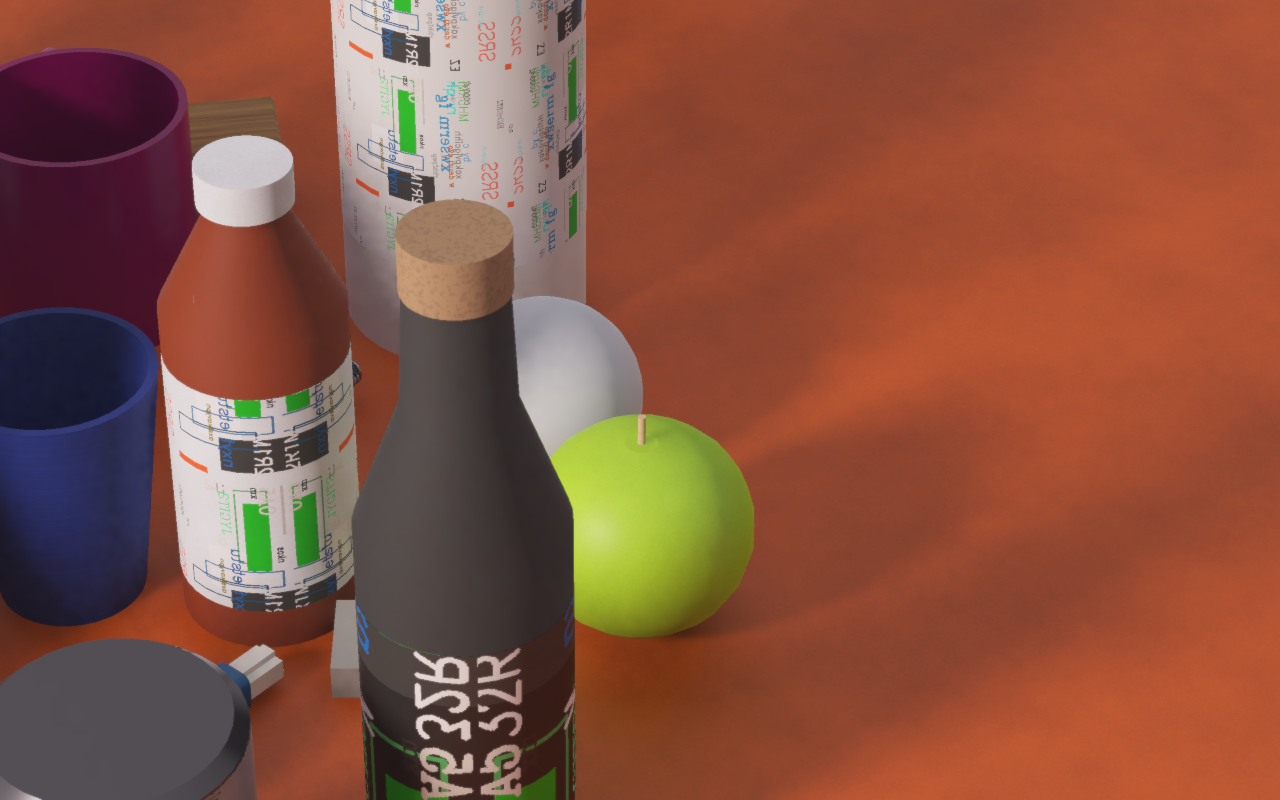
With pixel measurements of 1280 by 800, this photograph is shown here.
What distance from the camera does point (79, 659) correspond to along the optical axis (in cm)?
89.2

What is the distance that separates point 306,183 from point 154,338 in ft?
0.39

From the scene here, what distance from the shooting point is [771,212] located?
4.167ft

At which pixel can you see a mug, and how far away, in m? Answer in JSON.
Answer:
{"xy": [95, 206], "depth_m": 1.150}

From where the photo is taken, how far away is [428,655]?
88.8cm

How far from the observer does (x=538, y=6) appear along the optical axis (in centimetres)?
111.2

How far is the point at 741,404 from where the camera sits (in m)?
1.17

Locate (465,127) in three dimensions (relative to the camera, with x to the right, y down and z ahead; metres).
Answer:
(-0.059, -0.092, 1.129)

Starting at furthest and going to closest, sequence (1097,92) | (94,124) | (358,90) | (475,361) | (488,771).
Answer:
(1097,92), (94,124), (358,90), (488,771), (475,361)

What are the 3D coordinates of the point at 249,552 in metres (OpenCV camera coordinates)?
(-0.122, 0.048, 1.041)

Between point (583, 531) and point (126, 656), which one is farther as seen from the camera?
point (583, 531)

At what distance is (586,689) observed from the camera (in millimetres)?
1049

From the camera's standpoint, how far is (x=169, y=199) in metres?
1.17

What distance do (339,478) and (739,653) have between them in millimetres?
140

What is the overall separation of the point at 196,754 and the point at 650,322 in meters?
0.39

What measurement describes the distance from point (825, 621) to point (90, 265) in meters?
0.29

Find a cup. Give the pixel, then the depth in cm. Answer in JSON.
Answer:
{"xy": [77, 471], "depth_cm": 102.6}

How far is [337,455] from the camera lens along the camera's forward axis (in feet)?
3.40

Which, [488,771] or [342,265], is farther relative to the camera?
[342,265]
